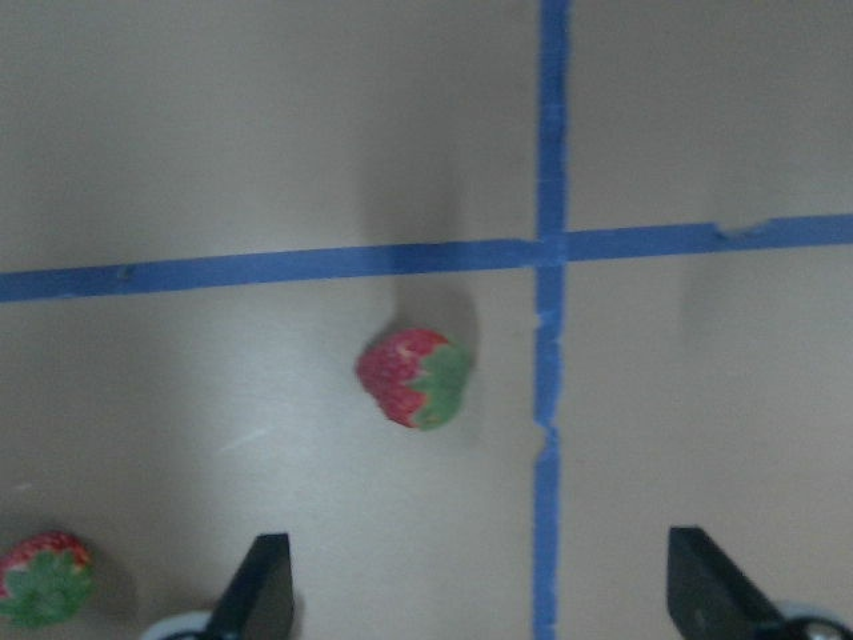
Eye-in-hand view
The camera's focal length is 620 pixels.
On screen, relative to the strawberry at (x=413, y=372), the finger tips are lower.
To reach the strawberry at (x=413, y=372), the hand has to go left.
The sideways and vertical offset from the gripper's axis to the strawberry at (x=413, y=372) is 17 millimetres to the left and 40 millimetres up.
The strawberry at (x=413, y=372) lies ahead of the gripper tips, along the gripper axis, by 27 millimetres.
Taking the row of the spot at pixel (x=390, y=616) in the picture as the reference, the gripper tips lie above it.
